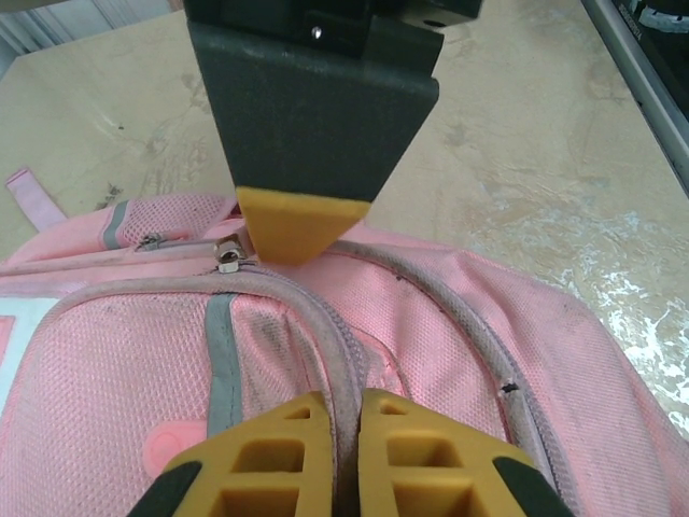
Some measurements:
Prompt: So is the bag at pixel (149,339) left of the fingers, or right of them?
Response: left

Prompt: So is the metal zip slider at pixel (228,250) left of the fingers, or right of them?
Response: left

Prompt: Along the approach vector, what's the offset from the TCP to the bag in centimetres? A rough figure will do. Just the number.
Response: 3

Prompt: How far away along the pointing direction is the metal zip slider at pixel (228,250) from the gripper fingertips in centimetres? A rough figure will do. Just the number.
Response: 5

Prompt: up or down in the cam view to aim at the metal zip slider at pixel (228,250)
Response: up

